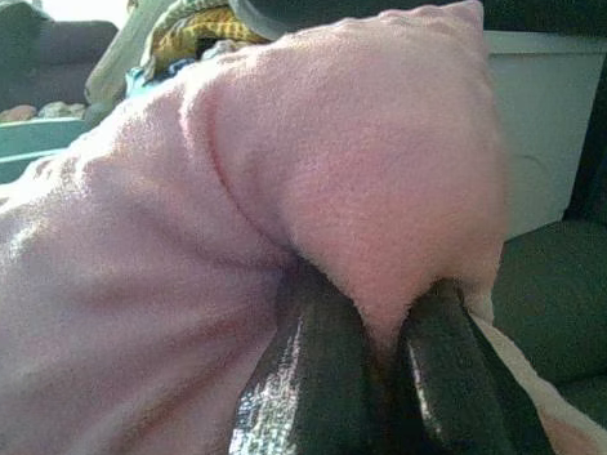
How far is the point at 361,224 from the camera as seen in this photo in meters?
0.076

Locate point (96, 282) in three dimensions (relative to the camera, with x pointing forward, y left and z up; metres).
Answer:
(0.093, 0.037, -0.010)

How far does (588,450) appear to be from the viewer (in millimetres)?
72

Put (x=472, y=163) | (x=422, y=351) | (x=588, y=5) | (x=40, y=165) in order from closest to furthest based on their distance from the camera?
1. (x=422, y=351)
2. (x=472, y=163)
3. (x=40, y=165)
4. (x=588, y=5)

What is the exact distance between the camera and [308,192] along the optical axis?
81mm

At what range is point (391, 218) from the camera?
0.076 metres

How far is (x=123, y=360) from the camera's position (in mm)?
89

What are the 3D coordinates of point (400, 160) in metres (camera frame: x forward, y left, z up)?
(0.079, -0.015, 0.010)

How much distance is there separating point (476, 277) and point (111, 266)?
0.213ft

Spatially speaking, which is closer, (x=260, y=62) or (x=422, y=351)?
(x=422, y=351)

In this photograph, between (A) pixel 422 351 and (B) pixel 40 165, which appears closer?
(A) pixel 422 351

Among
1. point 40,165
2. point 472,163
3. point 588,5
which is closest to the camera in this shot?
point 472,163

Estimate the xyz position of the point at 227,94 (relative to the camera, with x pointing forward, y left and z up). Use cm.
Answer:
(9.8, 1.4, 2.5)

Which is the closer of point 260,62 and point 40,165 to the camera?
point 260,62

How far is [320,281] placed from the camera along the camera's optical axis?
0.080 meters

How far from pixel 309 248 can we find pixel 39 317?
0.050 m

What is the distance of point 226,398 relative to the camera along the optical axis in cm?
8.9

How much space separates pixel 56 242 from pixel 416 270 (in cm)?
6.7

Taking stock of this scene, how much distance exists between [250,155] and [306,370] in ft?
0.136

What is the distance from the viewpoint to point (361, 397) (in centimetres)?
6.2

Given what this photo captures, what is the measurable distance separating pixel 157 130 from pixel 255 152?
29 mm

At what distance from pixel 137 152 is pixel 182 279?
0.029 metres

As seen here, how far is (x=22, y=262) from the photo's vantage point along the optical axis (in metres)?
0.098
